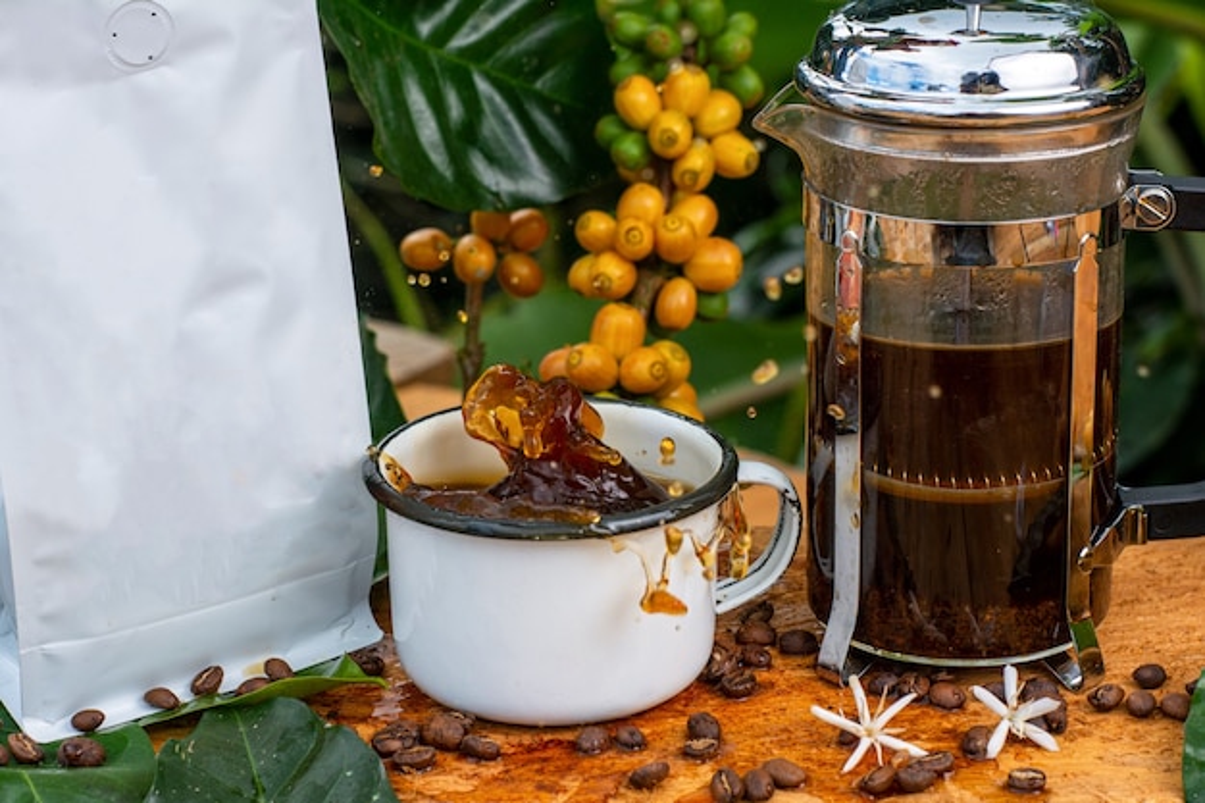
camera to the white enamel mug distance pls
28.6in
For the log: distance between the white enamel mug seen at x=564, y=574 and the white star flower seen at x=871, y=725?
3.2in
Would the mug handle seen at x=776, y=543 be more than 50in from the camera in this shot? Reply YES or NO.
NO
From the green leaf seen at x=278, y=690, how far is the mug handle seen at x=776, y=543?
5.3in
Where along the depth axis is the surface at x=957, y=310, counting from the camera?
28.7in
